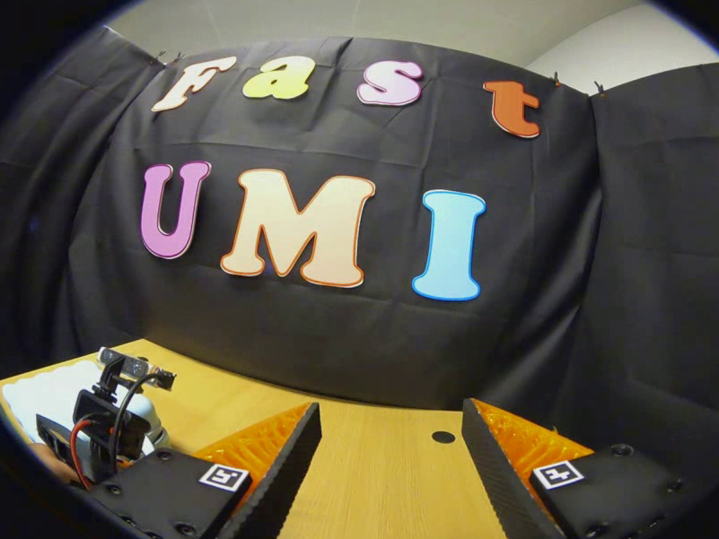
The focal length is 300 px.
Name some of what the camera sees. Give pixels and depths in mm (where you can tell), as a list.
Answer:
- table [376, 486]: 376 mm
- suitcase [44, 387]

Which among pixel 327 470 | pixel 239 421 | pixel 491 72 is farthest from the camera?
pixel 491 72

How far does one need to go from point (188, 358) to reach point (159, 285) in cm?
26.1

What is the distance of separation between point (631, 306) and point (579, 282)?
0.19 m

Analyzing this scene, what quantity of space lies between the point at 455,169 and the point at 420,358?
0.57m

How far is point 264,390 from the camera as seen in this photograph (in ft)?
2.20

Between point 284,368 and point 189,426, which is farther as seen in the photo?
point 284,368

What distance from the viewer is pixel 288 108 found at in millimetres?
710

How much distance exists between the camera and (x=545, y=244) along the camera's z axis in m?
0.65

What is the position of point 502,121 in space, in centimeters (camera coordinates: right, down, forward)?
(40.9, -51.2, 67.9)

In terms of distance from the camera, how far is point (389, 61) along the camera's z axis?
715mm

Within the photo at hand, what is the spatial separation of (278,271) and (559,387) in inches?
36.50

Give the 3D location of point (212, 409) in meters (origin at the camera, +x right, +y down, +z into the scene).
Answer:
(-0.348, 0.353, 0.523)

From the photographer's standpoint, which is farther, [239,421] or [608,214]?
[608,214]

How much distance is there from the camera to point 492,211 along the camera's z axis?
2.222 feet

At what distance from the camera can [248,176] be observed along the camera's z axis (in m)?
0.70

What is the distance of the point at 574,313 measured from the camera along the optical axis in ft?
2.20

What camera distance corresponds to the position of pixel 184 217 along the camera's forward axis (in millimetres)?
691
